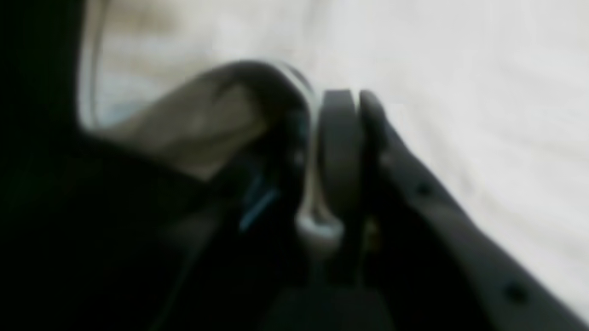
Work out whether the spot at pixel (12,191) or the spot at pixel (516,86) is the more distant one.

the spot at pixel (516,86)

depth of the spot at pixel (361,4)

149 mm

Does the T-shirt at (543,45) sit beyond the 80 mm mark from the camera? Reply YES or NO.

YES

